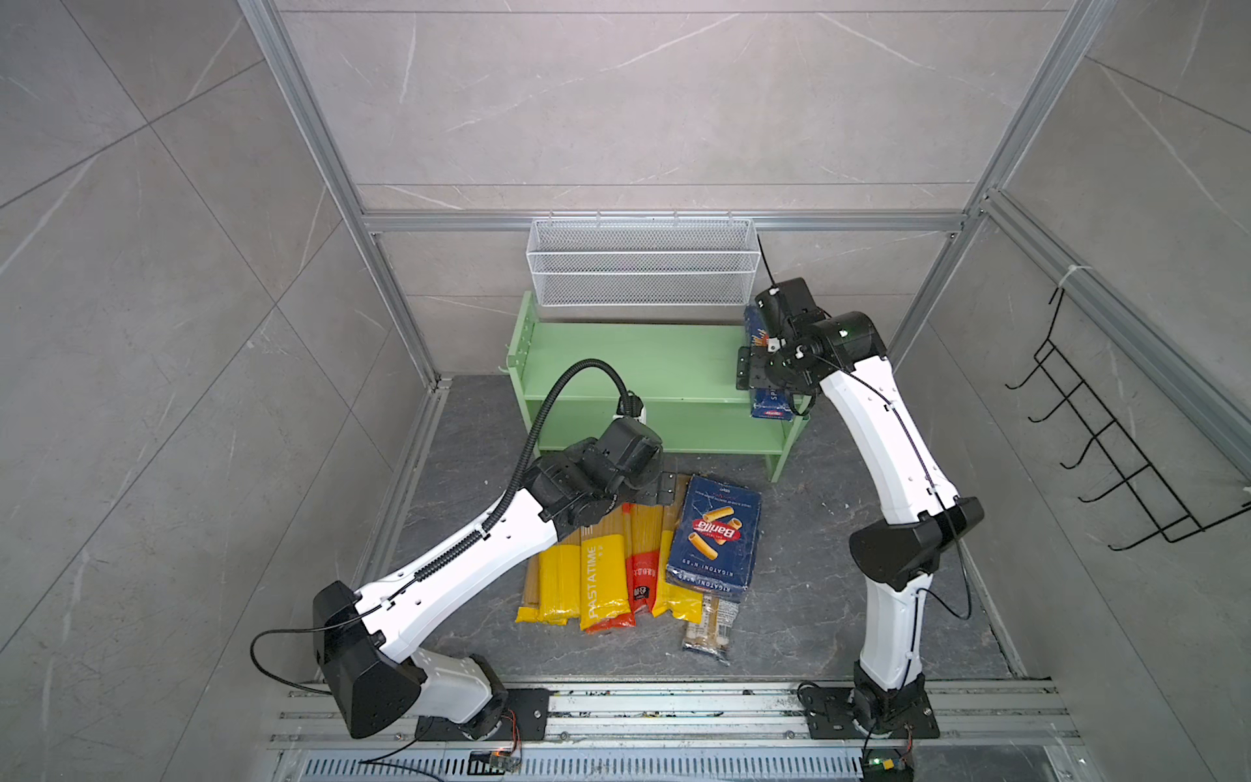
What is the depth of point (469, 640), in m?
0.826
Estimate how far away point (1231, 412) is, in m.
0.527
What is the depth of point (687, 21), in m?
0.702
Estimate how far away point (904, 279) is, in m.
1.047
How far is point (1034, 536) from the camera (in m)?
0.764
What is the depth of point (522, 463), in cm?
49.4
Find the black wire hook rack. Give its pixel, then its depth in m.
(1174, 522), 0.593 m
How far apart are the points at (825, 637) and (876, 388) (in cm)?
52.7
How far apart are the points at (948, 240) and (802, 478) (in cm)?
57.1
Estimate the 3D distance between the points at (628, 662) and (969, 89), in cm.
111.0
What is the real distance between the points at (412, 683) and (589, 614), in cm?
39.5
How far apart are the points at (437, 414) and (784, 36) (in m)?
1.018
